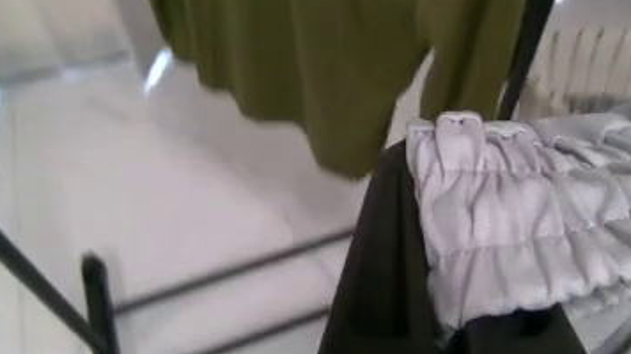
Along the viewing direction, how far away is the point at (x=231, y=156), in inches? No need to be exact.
Maybe 52 inches.
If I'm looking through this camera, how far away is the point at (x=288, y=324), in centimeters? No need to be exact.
The camera is 107 centimeters from the point at (x=288, y=324).
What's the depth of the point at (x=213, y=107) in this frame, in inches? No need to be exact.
Looks like 55 inches.
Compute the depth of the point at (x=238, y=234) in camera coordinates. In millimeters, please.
Maybe 1198 millimeters.
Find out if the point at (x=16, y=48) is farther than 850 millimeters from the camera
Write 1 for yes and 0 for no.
1
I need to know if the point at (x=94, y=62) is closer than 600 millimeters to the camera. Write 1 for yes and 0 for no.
0
